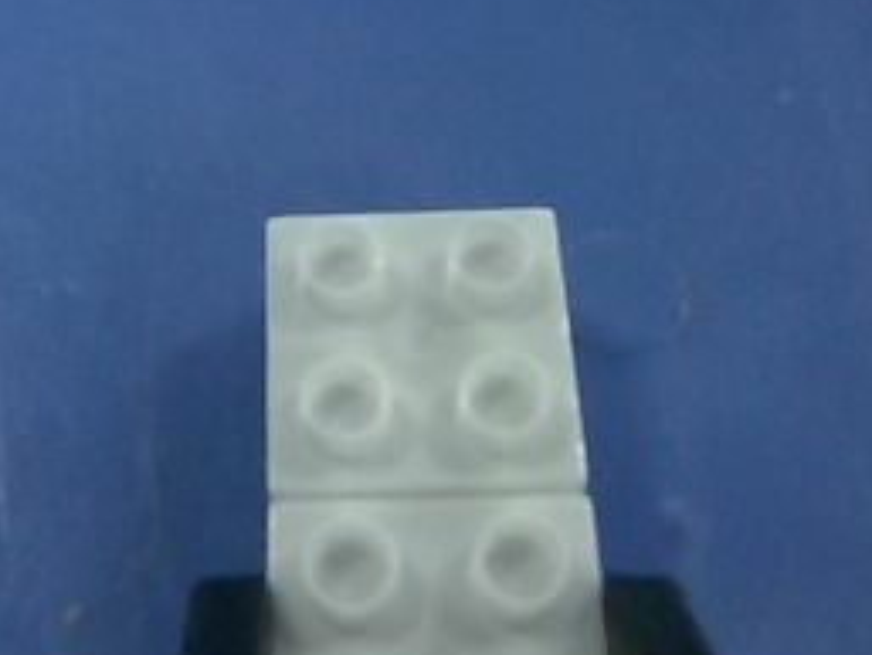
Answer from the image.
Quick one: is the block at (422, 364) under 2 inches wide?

yes

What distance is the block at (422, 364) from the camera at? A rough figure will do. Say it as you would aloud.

six inches

